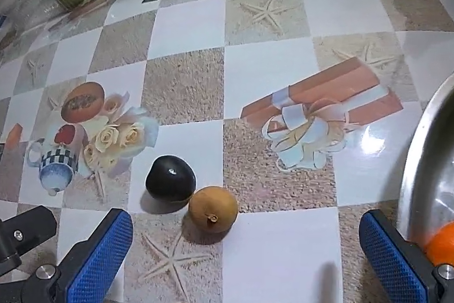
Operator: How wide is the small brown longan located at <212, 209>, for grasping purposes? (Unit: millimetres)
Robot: 26 mm
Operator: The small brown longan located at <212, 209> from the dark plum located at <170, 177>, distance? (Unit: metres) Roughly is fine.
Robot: 0.03 m
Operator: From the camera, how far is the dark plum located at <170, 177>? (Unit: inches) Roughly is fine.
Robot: 6 in
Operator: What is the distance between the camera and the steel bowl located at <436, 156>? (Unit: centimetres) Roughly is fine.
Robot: 14 cm
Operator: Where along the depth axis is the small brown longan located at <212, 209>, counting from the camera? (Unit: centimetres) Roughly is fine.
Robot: 14 cm
